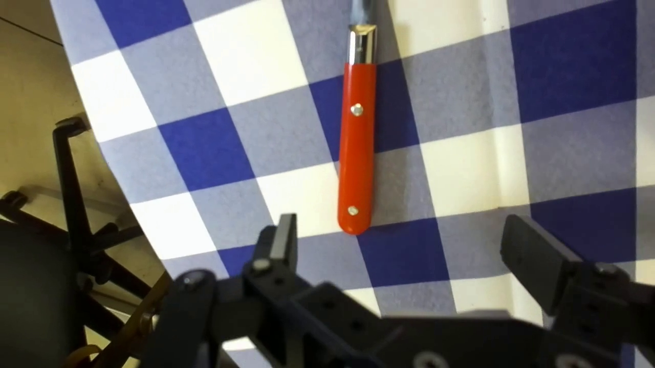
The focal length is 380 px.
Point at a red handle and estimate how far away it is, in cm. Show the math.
Pixel: (358, 110)
Opposite edges: (339, 148), (373, 149)
Apparent size = sqrt((373 - 339)^2 + (149 - 148)^2) = 34 px
Physical size: about 1.6 cm
Depth = focal length * physical size / apparent size = 380 * 1.6 / 34 = 17.9 cm
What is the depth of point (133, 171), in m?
0.22
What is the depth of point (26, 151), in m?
1.18
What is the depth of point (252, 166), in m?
0.21
